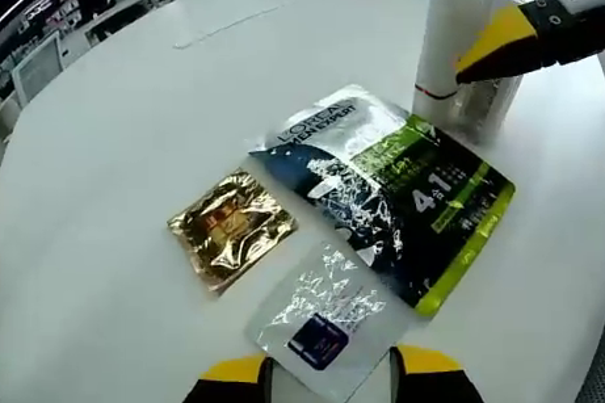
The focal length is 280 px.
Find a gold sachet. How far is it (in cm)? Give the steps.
Pixel: (231, 225)
Opposite edges: (190, 261), (269, 193)
Size in the image = sqrt((269 - 190)**2 + (261 - 193)**2) = 104 px
Physical size ~ 6.4 cm
Distance from the camera = focal length * physical size / size in the image = 280 * 6.4 / 104 = 17.2 cm
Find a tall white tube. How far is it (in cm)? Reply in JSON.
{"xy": [452, 1], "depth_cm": 10.4}
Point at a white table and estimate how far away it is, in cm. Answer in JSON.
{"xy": [129, 131], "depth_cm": 22.6}
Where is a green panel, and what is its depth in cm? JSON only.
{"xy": [399, 193], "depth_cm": 16.2}
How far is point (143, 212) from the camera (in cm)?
17.3
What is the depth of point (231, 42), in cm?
30.5
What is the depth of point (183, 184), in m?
0.183
